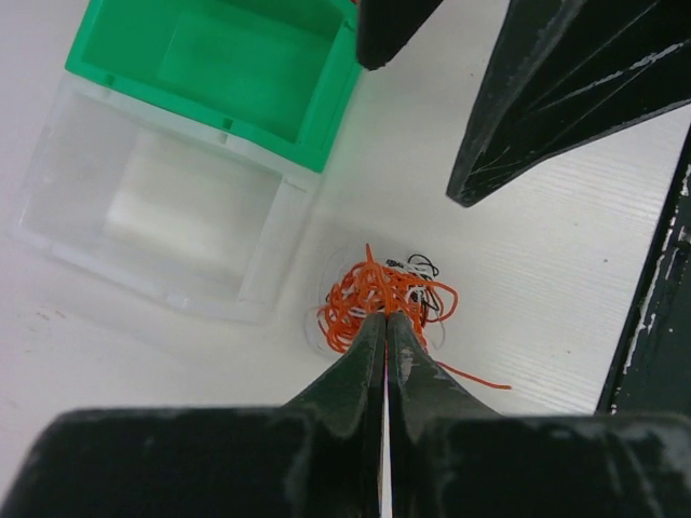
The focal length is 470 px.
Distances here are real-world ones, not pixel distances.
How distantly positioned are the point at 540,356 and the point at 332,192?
0.210 m

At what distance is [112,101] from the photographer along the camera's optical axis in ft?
1.088

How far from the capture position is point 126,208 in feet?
1.353

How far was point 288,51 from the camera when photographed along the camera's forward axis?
0.388 metres

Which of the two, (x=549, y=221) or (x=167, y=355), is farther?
(x=167, y=355)

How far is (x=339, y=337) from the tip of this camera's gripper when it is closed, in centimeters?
21.9

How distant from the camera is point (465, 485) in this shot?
0.097 ft

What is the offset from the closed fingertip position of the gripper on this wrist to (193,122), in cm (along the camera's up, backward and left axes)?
(10.9, -17.1, 11.3)

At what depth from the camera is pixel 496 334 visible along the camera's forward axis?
35.6cm

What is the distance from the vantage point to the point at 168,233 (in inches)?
15.94

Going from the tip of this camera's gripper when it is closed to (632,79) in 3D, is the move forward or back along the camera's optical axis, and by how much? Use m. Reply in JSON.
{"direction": "back", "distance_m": 0.032}

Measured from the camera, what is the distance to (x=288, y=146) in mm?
331

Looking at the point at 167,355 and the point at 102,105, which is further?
the point at 167,355

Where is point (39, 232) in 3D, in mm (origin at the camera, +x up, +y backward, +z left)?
(18, -346, 212)

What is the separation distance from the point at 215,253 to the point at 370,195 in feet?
0.449

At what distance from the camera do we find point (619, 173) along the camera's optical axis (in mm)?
341

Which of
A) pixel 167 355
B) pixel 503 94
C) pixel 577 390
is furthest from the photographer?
pixel 167 355

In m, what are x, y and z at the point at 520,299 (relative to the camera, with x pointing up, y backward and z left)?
(-0.032, -0.352, -0.137)

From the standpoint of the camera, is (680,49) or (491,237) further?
(491,237)

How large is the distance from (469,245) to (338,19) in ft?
0.638

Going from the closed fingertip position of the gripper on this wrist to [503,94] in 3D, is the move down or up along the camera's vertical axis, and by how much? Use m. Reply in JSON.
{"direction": "up", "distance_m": 0.058}

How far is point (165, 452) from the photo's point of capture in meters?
0.033

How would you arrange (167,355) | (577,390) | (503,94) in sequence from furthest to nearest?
(167,355) → (577,390) → (503,94)

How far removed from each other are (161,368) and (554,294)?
0.326m

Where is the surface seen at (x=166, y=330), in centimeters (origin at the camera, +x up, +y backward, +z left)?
(-6.0, -40.5, 14.7)

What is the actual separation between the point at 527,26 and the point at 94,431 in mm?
102

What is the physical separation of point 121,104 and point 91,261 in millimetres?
108
